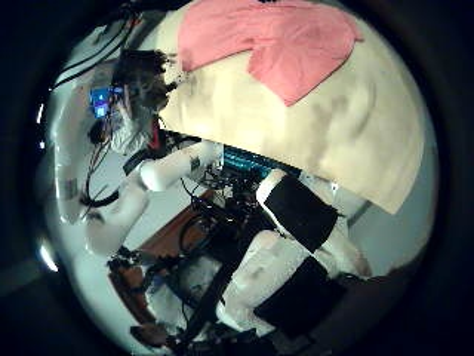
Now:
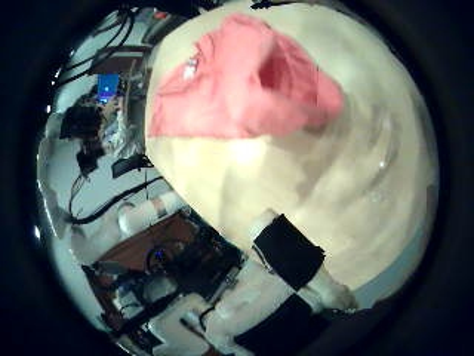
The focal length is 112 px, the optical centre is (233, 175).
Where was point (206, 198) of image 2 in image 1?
[249, 117]
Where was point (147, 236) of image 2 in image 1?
[174, 227]
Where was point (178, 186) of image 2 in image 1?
[209, 129]
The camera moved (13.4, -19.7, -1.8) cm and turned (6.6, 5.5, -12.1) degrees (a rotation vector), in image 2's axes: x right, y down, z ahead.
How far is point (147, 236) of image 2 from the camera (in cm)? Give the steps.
Same point in image 1: (174, 227)
Lens distortion: too large to triangulate
Depth ≈ 121.1 cm
